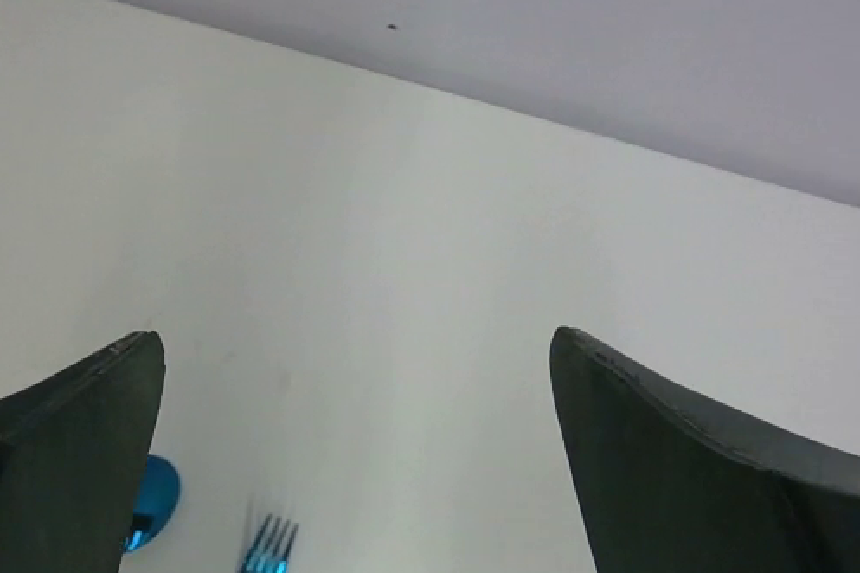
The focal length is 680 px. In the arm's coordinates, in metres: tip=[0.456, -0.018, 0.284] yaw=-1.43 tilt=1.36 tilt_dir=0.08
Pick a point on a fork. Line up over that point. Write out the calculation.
Fork: at (262, 572)
Where the gripper would land: (247, 506)
Error right in the picture ≈ 0.010 m
Error up in the picture ≈ -0.034 m
Picture right, in the arm's axes = (cos(yaw), sin(yaw)) = (cos(-1.43), sin(-1.43)) = (0.140, -0.990)
Picture up, in the arm's axes = (-sin(yaw), cos(yaw)) = (0.990, 0.140)
Move = error right × picture right + error up × picture up = 0.010 × (0.140, -0.990) + (-0.034) × (0.990, 0.140) = (-0.032, -0.015) m
New position = tip + move = (0.456, -0.018) + (-0.032, -0.015) = (0.424, -0.033) m
Length of the move = √((-0.032)² + (-0.015)²) = 0.035 m
Lined up before moving (within 0.02 m)? 0.035 ≥ 0.02, so no
